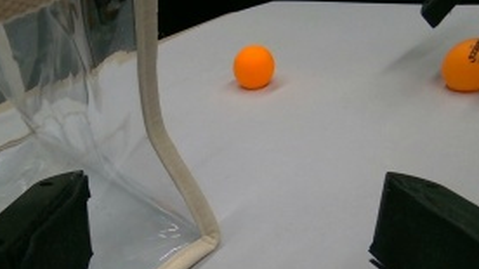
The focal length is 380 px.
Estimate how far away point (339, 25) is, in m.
0.518
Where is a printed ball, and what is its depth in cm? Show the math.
Location: (472, 65)
Opposite edges: (472, 39), (472, 91)
Size in pixels = 91 - 39 = 52 px
True size ≈ 4.0 cm
Depth = focal length × true size / size in pixels = 380 × 4.0 / 52 = 29.2 cm
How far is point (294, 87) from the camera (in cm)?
36.2
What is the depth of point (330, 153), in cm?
26.1
